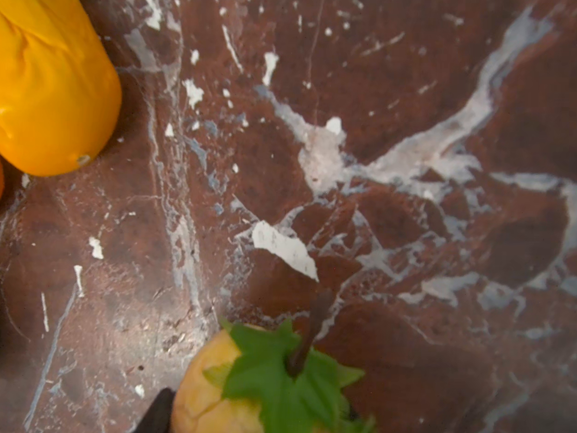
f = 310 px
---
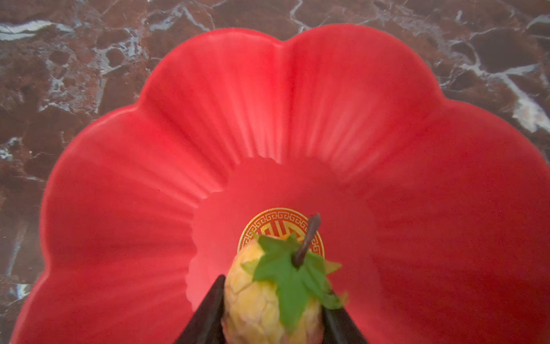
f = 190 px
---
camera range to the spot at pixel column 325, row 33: 4.2 in.
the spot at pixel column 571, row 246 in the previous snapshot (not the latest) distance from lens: 4.2 in.
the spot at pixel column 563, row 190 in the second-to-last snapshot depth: 4.2 in.
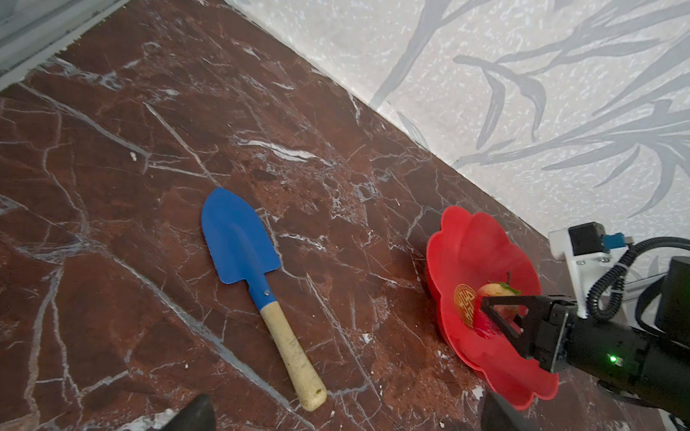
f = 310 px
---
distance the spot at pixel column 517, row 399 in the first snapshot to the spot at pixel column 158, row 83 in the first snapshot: 6.2 in.
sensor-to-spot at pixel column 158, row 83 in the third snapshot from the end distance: 4.4 in.
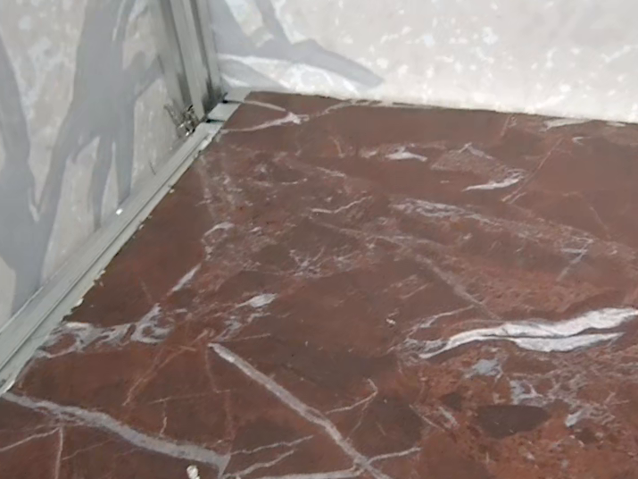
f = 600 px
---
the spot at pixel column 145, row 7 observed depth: 18.1 in.
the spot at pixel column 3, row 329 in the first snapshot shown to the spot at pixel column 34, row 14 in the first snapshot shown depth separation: 1.6 in.
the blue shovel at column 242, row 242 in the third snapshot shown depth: 11.8 in.
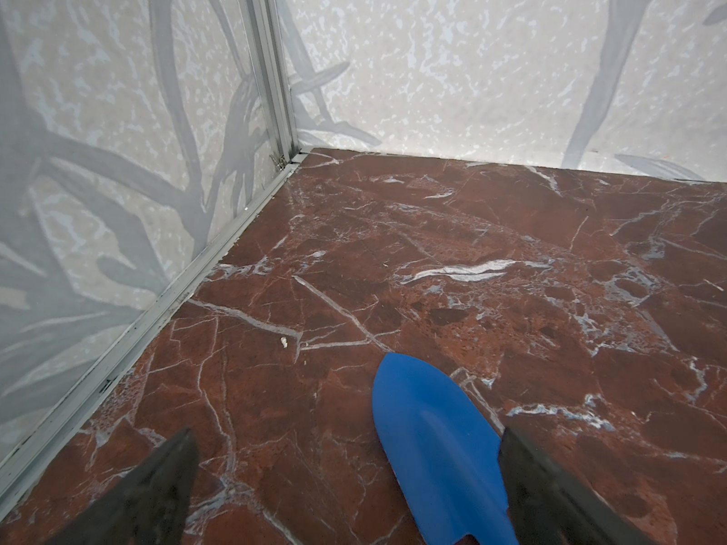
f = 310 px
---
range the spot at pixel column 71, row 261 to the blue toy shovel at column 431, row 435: 11.7 in.
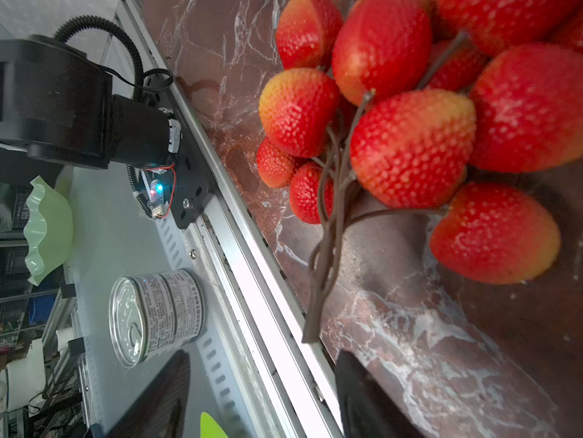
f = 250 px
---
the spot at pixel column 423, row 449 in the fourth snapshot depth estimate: 8.5 in.
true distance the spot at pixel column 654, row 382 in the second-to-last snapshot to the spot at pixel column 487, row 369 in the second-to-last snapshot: 3.8 in.
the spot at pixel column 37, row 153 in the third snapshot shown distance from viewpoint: 9.9 in.
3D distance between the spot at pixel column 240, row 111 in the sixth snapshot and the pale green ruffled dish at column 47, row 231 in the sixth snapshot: 20.5 in.
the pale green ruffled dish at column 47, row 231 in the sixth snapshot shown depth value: 17.7 in.
